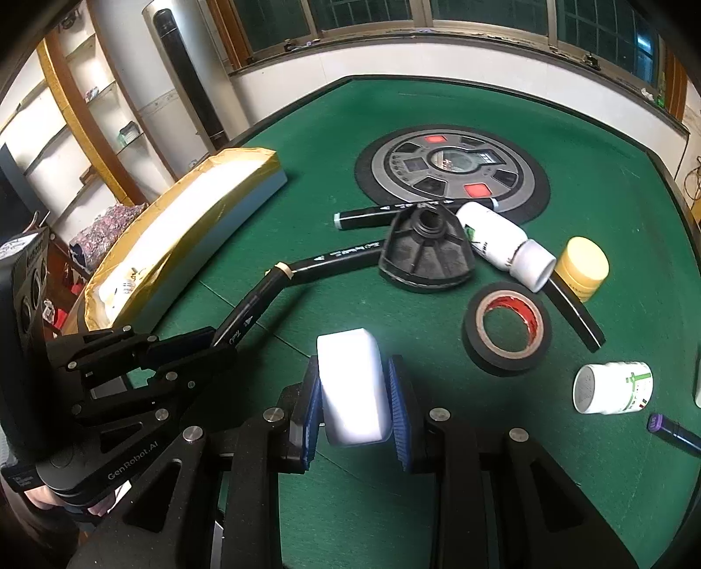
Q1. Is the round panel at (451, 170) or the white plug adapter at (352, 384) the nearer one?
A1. the white plug adapter

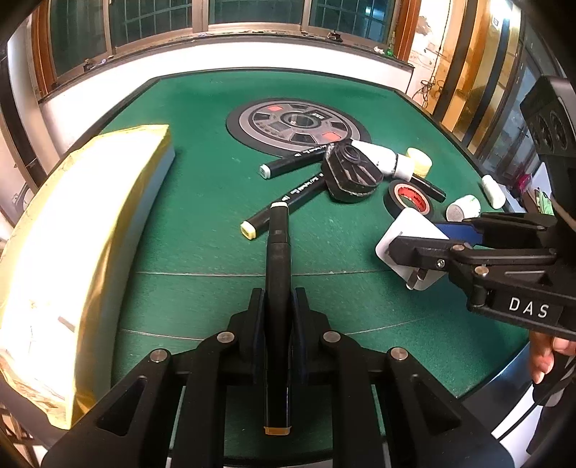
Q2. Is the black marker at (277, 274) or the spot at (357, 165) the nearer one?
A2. the black marker at (277, 274)

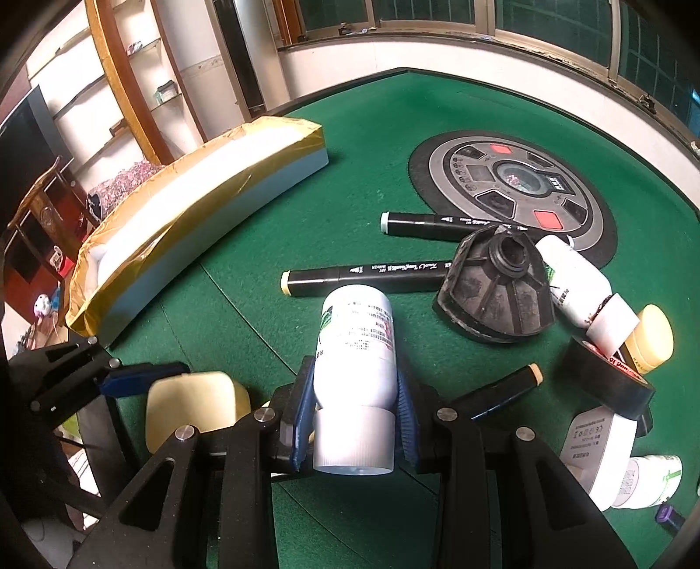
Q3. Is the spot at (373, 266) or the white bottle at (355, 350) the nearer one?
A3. the white bottle at (355, 350)

